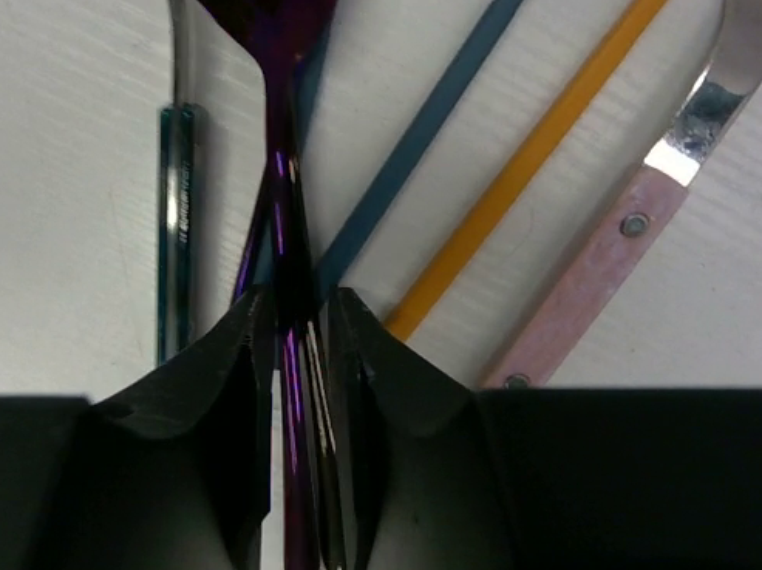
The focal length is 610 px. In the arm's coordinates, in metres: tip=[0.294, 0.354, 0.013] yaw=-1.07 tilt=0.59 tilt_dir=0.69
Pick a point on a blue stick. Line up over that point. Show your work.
Blue stick: at (462, 68)
Where the gripper would land: (299, 298)
Offset right in the image ≈ 0.037 m
Offset up in the image ≈ 0.055 m
Image right, in the arm's axes = (cos(yaw), sin(yaw)) = (cos(-1.07), sin(-1.07)) = (0.480, -0.877)
Image up, in the arm's axes = (-sin(yaw), cos(yaw)) = (0.877, 0.480)
Move = offset right · image right + offset up · image up = 0.037 · (0.480, -0.877) + 0.055 · (0.877, 0.480) = (0.066, -0.006) m
New position = tip + move = (0.294, 0.354) + (0.066, -0.006) = (0.360, 0.348) m
Length of the move = √(0.066² + (-0.006)²) = 0.066 m
Lined up to begin with (within 0.02 m)? 0.066 ≥ 0.02, so no
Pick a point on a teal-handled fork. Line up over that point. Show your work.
Teal-handled fork: at (175, 201)
Where the gripper would land: (299, 298)
Offset right in the image ≈ -0.030 m
Offset up in the image ≈ 0.024 m
Image right, in the arm's axes = (cos(yaw), sin(yaw)) = (cos(-1.07), sin(-1.07)) = (0.480, -0.877)
Image up, in the arm's axes = (-sin(yaw), cos(yaw)) = (0.877, 0.480)
Move = offset right · image right + offset up · image up = -0.030 · (0.480, -0.877) + 0.024 · (0.877, 0.480) = (0.007, 0.038) m
New position = tip + move = (0.294, 0.354) + (0.007, 0.038) = (0.301, 0.392) m
Length of the move = √(0.007² + 0.038²) = 0.039 m
Lined up to begin with (within 0.02 m)? 0.039 ≥ 0.02, so no
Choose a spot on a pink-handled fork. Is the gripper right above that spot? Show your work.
Pink-handled fork: at (676, 155)
Where the gripper would land: (299, 298)
Offset right in the image ≈ 0.084 m
Offset up in the image ≈ 0.036 m
Image right, in the arm's axes = (cos(yaw), sin(yaw)) = (cos(-1.07), sin(-1.07)) = (0.480, -0.877)
Image up, in the arm's axes = (-sin(yaw), cos(yaw)) = (0.877, 0.480)
Move = offset right · image right + offset up · image up = 0.084 · (0.480, -0.877) + 0.036 · (0.877, 0.480) = (0.072, -0.056) m
New position = tip + move = (0.294, 0.354) + (0.072, -0.056) = (0.366, 0.298) m
Length of the move = √(0.072² + (-0.056)²) = 0.091 m
Lined up (within 0.02 m)? 0.091 ≥ 0.02, so no
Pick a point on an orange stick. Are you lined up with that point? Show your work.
Orange stick: at (583, 93)
Where the gripper would land: (299, 298)
Offset right in the image ≈ 0.062 m
Offset up in the image ≈ 0.049 m
Image right, in the arm's axes = (cos(yaw), sin(yaw)) = (cos(-1.07), sin(-1.07)) = (0.480, -0.877)
Image up, in the arm's axes = (-sin(yaw), cos(yaw)) = (0.877, 0.480)
Move = offset right · image right + offset up · image up = 0.062 · (0.480, -0.877) + 0.049 · (0.877, 0.480) = (0.073, -0.031) m
New position = tip + move = (0.294, 0.354) + (0.073, -0.031) = (0.367, 0.323) m
Length of the move = √(0.073² + (-0.031)²) = 0.079 m
Lined up (within 0.02 m)? 0.079 ≥ 0.02, so no
